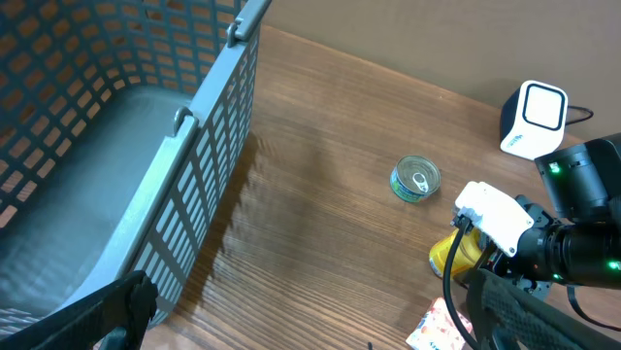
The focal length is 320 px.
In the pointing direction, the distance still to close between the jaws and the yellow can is 0.218 metres.
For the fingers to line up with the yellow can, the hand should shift 0.184 metres to the right.
